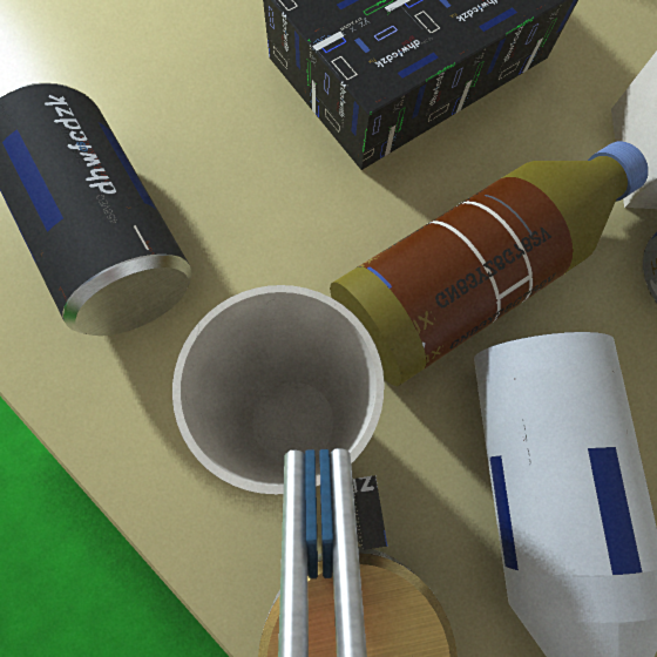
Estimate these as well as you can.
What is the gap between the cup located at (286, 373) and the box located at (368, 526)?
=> roughly 0.9 cm
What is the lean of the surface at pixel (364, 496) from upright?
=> roughly 89°
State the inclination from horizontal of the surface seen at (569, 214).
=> roughly 20°
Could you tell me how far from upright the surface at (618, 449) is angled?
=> roughly 70°
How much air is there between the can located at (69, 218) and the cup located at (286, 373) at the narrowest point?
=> roughly 5.8 cm
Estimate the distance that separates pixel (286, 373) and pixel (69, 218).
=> roughly 12.6 cm
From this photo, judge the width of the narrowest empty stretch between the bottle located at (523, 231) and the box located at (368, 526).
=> roughly 4.6 cm
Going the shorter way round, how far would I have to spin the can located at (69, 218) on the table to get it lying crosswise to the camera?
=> roughly 59°
